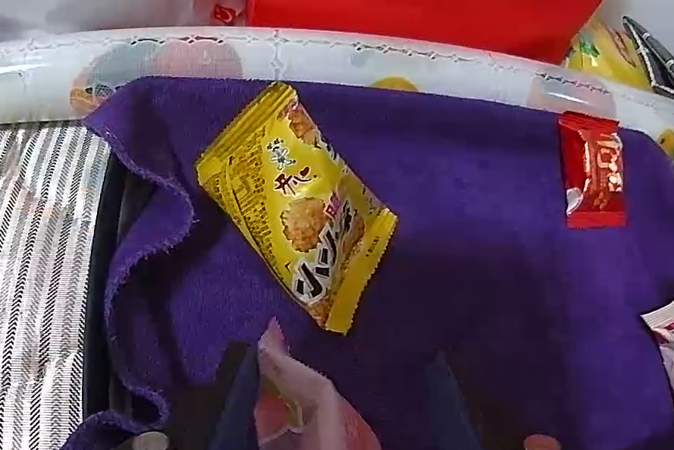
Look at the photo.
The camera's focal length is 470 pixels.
1. Across the image, toward the purple towel at <528, 303>, which way does the pink snack packet at <292, 437> need to go? Left or right?
(a) right (b) left
a
2. Camera stays still; the small red candy packet at <591, 146> moves. Right or left to be horizontally centred?
(a) right (b) left
b
3. To put the small red candy packet at <591, 146> where the yellow biscuit packet at <321, 231> is, should it go right or left in the photo?
(a) left (b) right
a
4. In the image, should the yellow biscuit packet at <321, 231> move up or down to reach the pink snack packet at <292, 437>?
(a) up (b) down
b
5. Given a 2 centimeters finger opening, is the yellow biscuit packet at <321, 231> too wide?
(a) No (b) Yes
b
6. In the image, to move the purple towel at <528, 303> to the pink snack packet at <292, 437>, is the direction down or up?
(a) down (b) up
a
